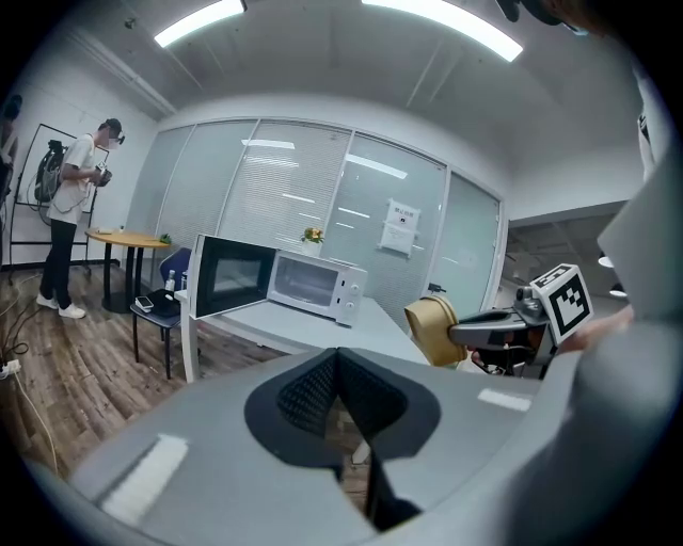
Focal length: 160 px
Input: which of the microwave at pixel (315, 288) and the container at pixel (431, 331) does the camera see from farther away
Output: That would be the microwave.
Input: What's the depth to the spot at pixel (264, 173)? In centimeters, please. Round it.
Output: Somewhere near 140cm.
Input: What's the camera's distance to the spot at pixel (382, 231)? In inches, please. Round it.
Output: It's roughly 58in from the lens.
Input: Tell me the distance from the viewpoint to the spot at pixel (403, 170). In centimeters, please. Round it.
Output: I'd estimate 145cm.
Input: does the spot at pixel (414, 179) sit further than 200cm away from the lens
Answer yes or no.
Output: no
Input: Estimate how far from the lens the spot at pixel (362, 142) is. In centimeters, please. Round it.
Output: The depth is 142cm.
